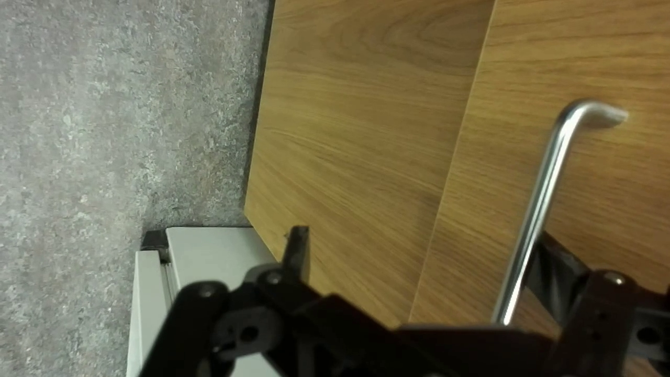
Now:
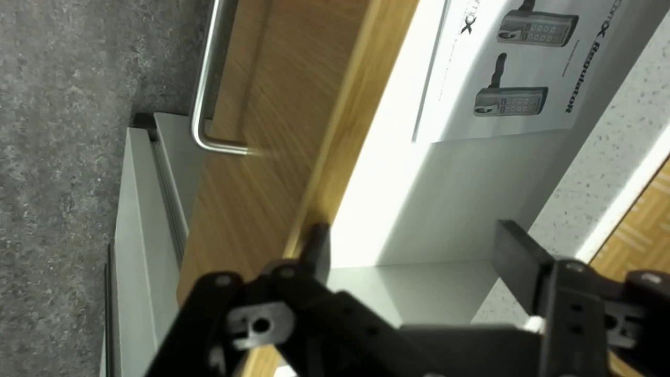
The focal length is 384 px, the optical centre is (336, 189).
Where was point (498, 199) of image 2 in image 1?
hidden
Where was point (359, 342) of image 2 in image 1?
on the gripper
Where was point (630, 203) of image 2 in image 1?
out of view
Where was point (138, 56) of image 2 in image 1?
[147, 172]
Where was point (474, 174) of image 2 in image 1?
hidden
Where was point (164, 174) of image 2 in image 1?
hidden
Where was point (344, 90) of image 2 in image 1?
moved
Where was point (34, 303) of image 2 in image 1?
out of view
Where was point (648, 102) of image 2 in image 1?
out of view
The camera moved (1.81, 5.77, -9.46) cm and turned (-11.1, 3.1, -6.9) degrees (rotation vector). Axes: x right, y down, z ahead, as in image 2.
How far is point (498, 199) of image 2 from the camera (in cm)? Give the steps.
Same point in image 1: hidden, so can't triangulate
Depth by eye ≈ 41.3 cm
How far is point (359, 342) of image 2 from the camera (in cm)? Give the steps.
Same point in image 1: it moves with the camera, so can't triangulate
Depth by eye ≈ 8.3 cm
